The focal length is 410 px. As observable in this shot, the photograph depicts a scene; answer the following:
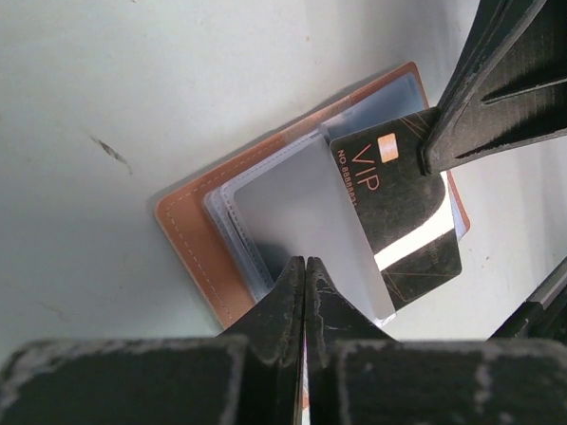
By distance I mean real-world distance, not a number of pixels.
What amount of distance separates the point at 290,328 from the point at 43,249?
75mm

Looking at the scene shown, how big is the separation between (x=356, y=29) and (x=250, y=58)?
67 mm

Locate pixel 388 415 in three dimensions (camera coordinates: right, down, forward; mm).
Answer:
(8, 15, 30)

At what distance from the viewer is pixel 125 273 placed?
12.8cm

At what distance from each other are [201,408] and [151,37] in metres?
0.130

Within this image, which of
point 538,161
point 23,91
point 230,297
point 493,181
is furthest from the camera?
point 538,161

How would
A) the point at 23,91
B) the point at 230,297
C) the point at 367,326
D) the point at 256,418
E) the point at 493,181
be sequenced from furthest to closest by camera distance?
the point at 493,181 → the point at 230,297 → the point at 23,91 → the point at 367,326 → the point at 256,418

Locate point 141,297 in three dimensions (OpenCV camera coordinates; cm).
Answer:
(-4.5, 2.7, 13.1)

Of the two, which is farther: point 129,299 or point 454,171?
point 454,171

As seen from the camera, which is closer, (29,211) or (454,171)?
(29,211)

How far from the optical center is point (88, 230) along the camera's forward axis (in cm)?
12.2

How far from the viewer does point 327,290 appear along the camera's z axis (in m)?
0.108

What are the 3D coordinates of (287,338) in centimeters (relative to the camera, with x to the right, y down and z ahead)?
(0.1, 2.4, 7.8)

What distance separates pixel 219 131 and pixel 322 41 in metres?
0.069

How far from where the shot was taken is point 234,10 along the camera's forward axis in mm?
153

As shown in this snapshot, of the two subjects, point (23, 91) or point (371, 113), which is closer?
point (23, 91)

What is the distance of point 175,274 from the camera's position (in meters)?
0.137

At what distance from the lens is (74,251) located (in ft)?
0.392

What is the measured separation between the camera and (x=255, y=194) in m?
0.145

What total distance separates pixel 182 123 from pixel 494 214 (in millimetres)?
233

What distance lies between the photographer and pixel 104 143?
0.125 meters

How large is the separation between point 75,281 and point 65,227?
16mm

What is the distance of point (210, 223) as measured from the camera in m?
0.141
